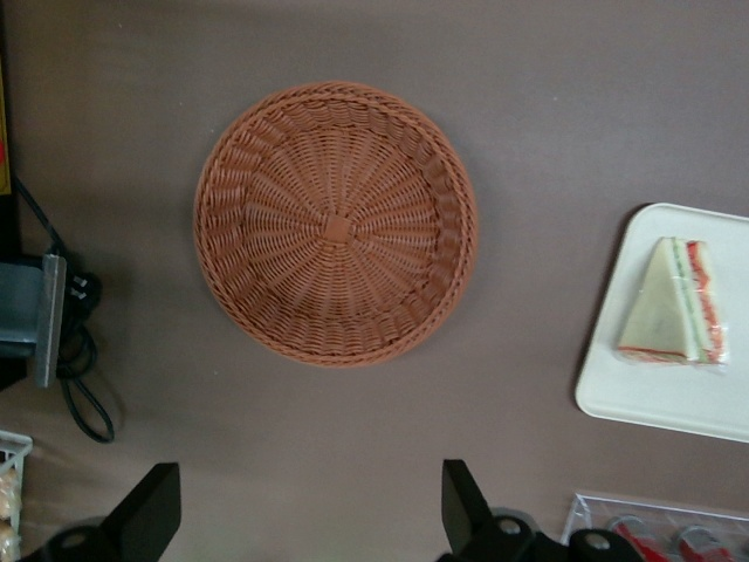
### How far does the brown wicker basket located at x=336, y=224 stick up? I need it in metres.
Its top is 0.057 m up.

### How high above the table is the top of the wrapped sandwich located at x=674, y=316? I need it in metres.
Its top is 0.089 m up.

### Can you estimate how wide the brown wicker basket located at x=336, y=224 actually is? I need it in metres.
0.290 m, roughly.

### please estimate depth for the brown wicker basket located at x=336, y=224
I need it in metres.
Close to 0.506 m.

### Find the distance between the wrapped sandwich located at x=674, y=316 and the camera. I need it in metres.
That's 0.494 m.

